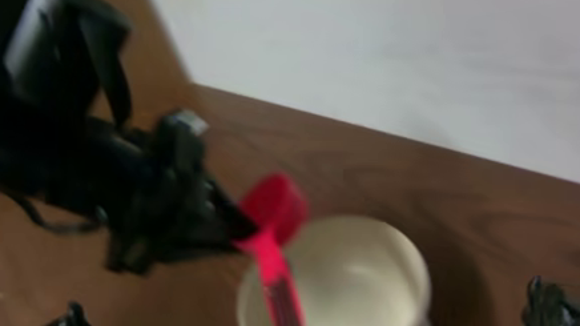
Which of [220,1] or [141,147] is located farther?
[220,1]

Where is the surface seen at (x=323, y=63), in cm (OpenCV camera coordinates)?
(5.4, -15.8, 69.3)

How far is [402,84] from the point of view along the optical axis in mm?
605

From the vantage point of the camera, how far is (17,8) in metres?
0.215

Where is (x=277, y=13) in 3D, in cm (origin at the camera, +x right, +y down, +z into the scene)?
(-2.0, -23.6, 69.7)

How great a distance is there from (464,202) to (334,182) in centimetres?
18.7

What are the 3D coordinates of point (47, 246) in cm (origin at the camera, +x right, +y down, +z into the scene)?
(-41.9, 14.5, 74.2)

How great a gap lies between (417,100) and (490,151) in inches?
4.69

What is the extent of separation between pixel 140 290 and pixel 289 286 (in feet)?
1.328

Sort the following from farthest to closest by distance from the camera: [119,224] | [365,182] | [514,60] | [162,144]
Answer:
[365,182] → [514,60] → [162,144] → [119,224]

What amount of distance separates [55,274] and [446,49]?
65.6cm

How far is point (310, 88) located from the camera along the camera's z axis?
0.759 meters

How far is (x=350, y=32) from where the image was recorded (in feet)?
2.010

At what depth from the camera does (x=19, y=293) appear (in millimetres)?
666

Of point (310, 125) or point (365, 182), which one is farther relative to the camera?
point (310, 125)

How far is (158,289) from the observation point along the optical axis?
1.900ft

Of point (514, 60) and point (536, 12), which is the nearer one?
point (536, 12)

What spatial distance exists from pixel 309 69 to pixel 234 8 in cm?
17.8

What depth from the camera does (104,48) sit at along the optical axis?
0.758 feet

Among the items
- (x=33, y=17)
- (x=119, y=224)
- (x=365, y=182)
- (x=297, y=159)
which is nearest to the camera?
(x=33, y=17)

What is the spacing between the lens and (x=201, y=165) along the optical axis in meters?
0.309

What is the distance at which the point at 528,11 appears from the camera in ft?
1.404

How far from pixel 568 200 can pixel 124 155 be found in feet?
1.570
